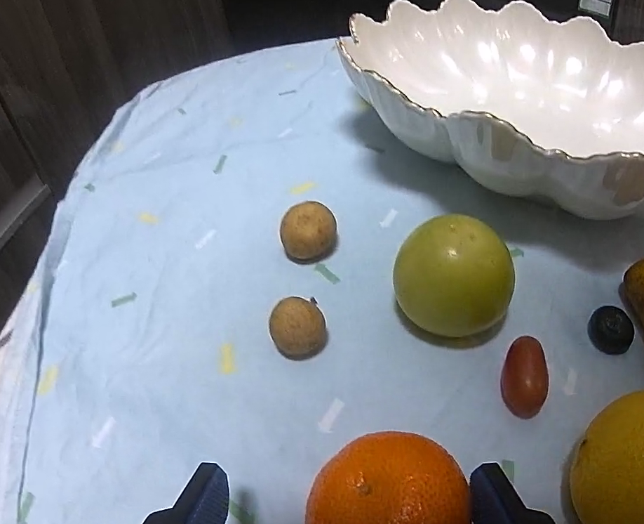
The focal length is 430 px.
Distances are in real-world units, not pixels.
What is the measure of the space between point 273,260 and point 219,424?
8.4cm

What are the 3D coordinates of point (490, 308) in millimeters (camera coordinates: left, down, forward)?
(-61, 15, 147)

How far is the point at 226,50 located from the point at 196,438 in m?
0.714

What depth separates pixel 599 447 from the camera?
9.4 cm

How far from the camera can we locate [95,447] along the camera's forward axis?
144 millimetres

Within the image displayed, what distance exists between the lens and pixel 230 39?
672mm

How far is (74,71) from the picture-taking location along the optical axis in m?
0.457

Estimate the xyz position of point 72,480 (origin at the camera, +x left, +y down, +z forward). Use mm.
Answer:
(102, 80, 135)

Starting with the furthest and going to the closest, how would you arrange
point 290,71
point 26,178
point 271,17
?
1. point 271,17
2. point 26,178
3. point 290,71

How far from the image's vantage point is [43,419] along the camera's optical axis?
0.508ft

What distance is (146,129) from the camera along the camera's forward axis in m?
0.326

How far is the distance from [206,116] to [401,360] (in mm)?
258

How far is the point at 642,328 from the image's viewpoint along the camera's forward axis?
0.155 m

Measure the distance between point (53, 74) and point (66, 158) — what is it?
0.387 ft

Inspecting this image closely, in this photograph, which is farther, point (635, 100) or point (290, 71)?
point (290, 71)

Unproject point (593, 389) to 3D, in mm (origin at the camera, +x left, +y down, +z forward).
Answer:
(-107, 45, 139)

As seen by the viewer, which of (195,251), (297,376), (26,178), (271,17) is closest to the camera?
(297,376)

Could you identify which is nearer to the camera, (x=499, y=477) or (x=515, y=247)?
(x=499, y=477)

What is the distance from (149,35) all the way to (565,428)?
691 millimetres

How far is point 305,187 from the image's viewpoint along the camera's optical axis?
0.243 m

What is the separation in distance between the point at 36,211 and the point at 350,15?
505 mm

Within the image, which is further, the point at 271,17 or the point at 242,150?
the point at 271,17

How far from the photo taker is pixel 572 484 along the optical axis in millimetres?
101
